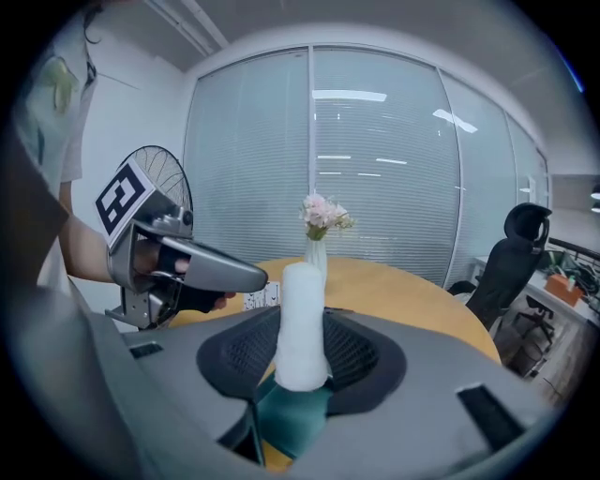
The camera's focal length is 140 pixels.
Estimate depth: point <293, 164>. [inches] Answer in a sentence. From where the picture was taken, point <293, 164> is about 32.6 inches away.
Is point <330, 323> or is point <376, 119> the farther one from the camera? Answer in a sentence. From the camera's viewpoint, the farther of point <330, 323> and point <376, 119> is point <376, 119>.
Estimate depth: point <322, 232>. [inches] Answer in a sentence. The distance between the lens and point <322, 232> is 14.7 inches.
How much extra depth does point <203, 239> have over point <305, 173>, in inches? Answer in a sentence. The camera's distance to point <203, 239> is greater than its distance to point <305, 173> by 8.5 inches.
